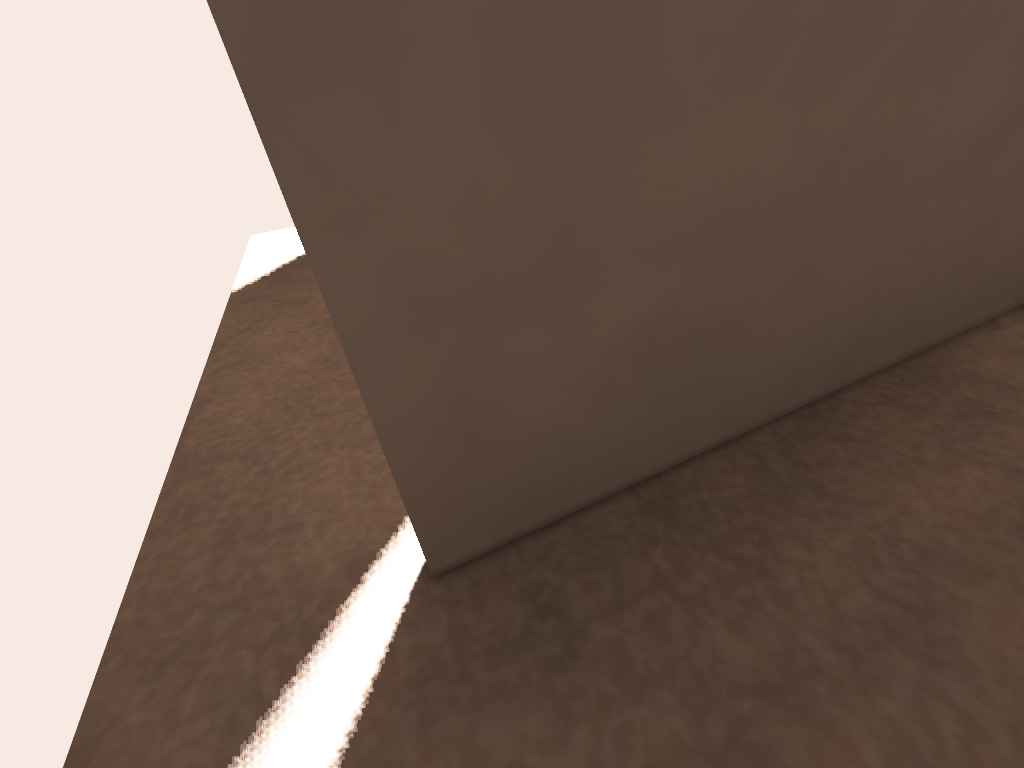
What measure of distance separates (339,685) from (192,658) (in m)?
0.445

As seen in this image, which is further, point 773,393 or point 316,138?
point 773,393

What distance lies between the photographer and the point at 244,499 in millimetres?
1583

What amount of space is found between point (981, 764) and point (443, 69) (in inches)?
63.03

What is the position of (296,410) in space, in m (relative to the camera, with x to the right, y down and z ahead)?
(-1.056, 0.130, 2.031)

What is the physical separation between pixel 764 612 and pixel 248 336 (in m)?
3.123

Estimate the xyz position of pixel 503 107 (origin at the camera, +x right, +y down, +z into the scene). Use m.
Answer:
(-0.014, -0.464, 0.696)

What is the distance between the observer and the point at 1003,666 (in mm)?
927

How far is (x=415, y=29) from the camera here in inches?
23.60

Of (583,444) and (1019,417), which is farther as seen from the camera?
(1019,417)

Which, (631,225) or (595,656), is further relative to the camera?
(595,656)

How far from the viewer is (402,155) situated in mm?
671

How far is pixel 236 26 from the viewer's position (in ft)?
1.725

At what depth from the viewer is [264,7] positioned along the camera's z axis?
1.731ft

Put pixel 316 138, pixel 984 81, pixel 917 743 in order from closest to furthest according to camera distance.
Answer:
1. pixel 316 138
2. pixel 917 743
3. pixel 984 81

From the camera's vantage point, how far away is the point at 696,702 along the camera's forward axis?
932 mm

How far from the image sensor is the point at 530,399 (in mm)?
1050

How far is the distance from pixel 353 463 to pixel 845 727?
5.315ft

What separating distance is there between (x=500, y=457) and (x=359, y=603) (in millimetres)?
609

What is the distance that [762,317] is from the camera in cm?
127.9

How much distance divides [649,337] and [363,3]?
34.92 inches

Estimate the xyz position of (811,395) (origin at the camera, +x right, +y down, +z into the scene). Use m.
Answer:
(1.205, 0.046, 1.669)

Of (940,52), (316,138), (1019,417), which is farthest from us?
(1019,417)
